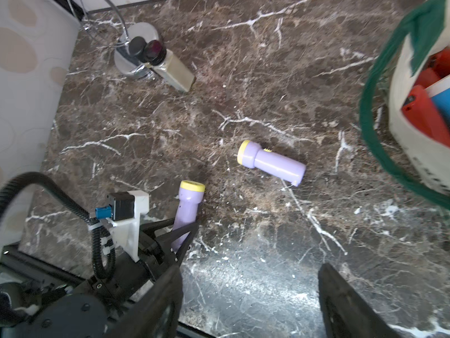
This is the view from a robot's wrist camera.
For the fingers to point right at the bag located at (x=433, y=31), the wrist-cam view says move up.
For the fingers to line up with the lilac flashlight located at (x=279, y=166), the hand should shift five centimetres right.
Centering the tool tip on the bag located at (x=433, y=31) calls for a sideways translation of thirteen centimetres right.
In the pointing direction, the distance still to close between the jaws and the lilac flashlight located at (x=279, y=166) is twenty-three centimetres.
